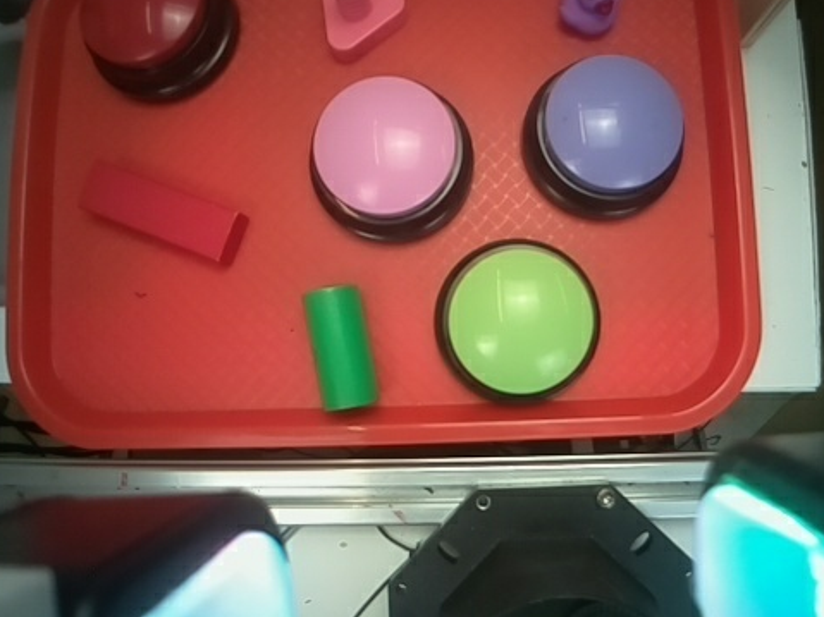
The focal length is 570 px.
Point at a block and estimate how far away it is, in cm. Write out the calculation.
Position in the image: (164, 213)
Edge pixels: (153, 240), (173, 189)
Span in the image = √((173 - 153)² + (240 - 189)²) = 55 px
True span ≈ 2.9 cm
Distance from the camera = focal length × true span / span in the image = 570 × 2.9 / 55 = 30.1 cm
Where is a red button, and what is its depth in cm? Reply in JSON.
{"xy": [153, 12], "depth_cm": 28.0}
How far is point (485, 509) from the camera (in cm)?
27.7
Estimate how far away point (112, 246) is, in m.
0.302
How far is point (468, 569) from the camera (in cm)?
26.7
